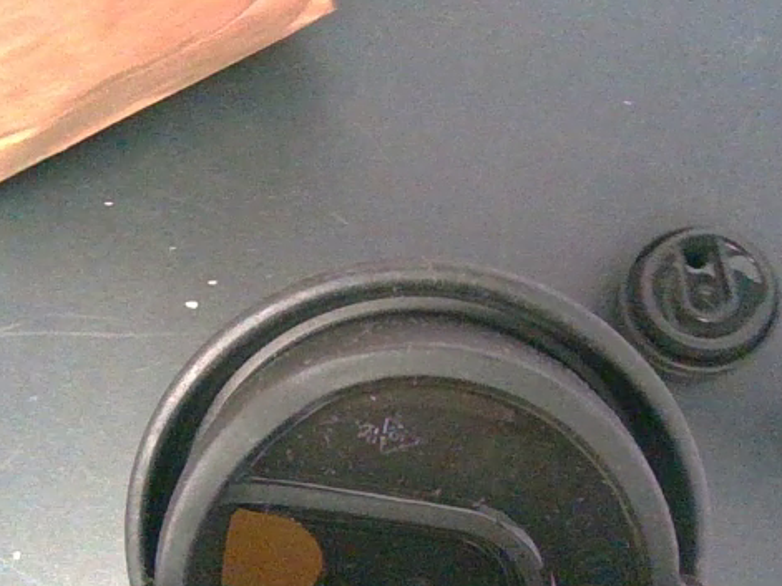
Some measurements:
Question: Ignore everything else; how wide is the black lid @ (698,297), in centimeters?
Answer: about 8.1 cm

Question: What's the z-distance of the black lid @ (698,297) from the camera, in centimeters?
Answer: about 35.8 cm

